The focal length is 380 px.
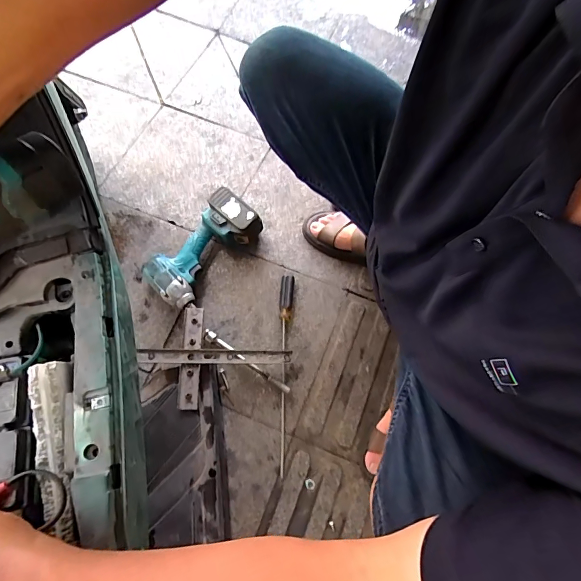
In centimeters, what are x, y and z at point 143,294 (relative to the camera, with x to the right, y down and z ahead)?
(-30.3, 0.8, 78.0)

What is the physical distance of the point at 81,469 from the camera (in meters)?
0.359

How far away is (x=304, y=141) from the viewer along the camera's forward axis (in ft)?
1.606

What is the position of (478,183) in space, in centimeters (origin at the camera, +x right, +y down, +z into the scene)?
(11.9, -6.8, 23.8)

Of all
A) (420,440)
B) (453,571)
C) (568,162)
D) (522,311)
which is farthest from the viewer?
(420,440)

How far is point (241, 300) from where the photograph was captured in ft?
2.552

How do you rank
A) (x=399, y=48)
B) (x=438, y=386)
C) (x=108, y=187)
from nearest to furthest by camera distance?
1. (x=438, y=386)
2. (x=108, y=187)
3. (x=399, y=48)

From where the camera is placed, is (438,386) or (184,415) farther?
(184,415)

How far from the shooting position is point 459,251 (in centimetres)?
26.6

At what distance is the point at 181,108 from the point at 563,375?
0.999 m

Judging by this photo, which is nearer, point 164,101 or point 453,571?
point 453,571

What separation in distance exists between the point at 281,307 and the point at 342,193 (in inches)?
11.34

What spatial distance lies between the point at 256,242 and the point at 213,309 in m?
0.171

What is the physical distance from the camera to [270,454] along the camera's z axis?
68.9 cm

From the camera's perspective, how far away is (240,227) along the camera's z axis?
748 mm

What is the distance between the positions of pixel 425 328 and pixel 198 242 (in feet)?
1.770

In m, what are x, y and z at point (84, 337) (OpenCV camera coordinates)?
(-0.222, 0.050, 0.407)

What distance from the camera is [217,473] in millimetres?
648

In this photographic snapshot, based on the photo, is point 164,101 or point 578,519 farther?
point 164,101

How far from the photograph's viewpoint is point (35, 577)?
10.23 inches

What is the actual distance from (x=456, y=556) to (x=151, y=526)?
0.600 metres

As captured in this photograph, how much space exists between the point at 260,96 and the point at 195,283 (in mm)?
410

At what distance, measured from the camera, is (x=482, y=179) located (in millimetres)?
235
